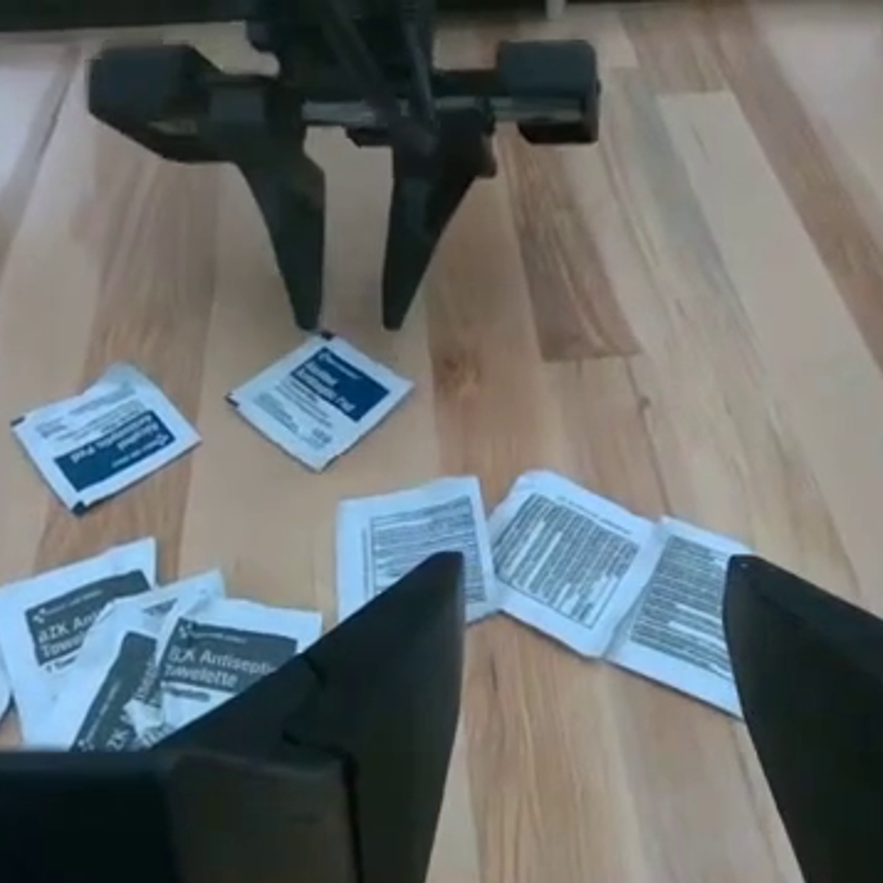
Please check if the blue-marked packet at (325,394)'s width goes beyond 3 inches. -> nope
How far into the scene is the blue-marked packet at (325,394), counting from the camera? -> 12 inches
